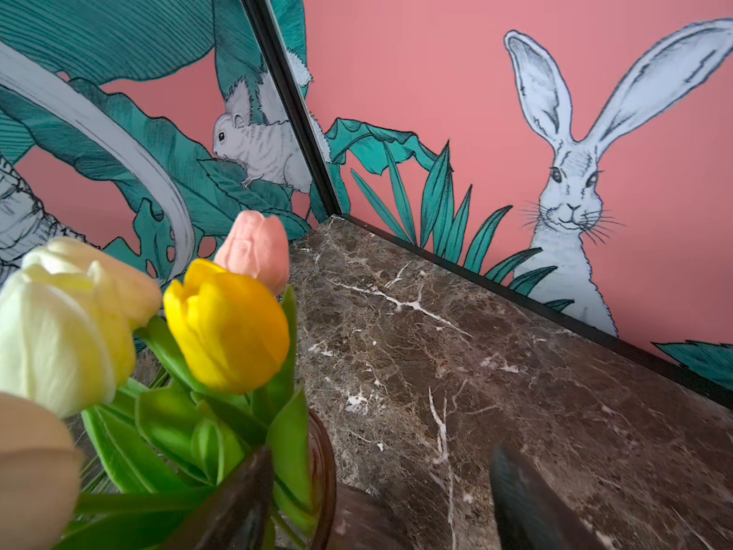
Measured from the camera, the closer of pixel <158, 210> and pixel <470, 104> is pixel <470, 104>.
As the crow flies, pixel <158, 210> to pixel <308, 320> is 33.8 cm.
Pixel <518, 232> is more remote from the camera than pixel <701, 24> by 20.3 cm.
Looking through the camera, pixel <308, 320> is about 51.8 cm away.
